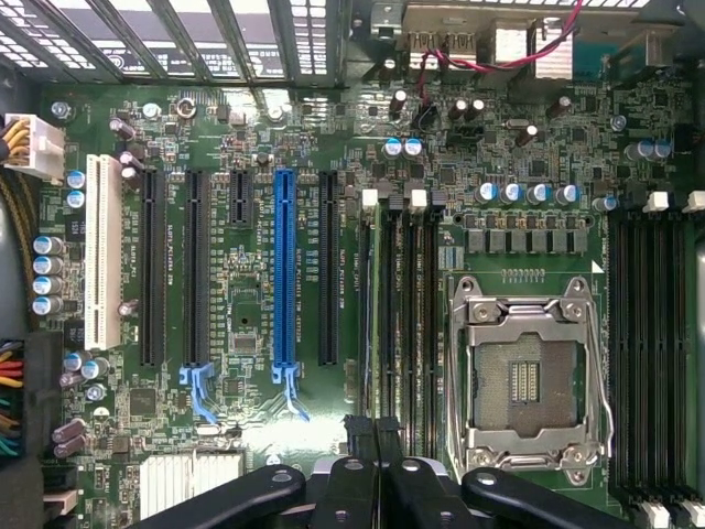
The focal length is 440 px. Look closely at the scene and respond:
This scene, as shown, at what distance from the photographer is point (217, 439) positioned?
0.671 feet

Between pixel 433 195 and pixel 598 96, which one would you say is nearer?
pixel 433 195

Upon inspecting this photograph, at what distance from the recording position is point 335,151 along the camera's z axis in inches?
8.26

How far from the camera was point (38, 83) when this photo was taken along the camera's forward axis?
201 millimetres

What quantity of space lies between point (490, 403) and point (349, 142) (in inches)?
5.65

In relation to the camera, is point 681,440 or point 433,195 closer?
point 433,195

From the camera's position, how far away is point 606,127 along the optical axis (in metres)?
0.218

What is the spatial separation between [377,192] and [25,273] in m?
0.166

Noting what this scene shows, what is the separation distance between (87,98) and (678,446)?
333mm

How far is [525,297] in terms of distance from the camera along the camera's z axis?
0.698 ft

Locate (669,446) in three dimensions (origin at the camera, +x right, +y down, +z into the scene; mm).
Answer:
(158, 88, 213)

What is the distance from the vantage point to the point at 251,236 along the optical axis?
0.679 feet

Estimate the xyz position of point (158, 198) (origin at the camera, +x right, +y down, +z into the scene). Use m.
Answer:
(-0.089, -0.033, 0.200)

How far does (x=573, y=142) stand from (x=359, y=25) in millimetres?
120

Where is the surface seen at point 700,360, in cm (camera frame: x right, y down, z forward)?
(17.6, 4.6, 21.6)

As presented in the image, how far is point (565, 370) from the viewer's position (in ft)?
0.694

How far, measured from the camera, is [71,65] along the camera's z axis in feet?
0.617

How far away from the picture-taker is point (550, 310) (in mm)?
210

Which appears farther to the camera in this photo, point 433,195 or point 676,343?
point 676,343

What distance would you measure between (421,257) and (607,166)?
10.7cm

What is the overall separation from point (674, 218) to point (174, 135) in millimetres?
245
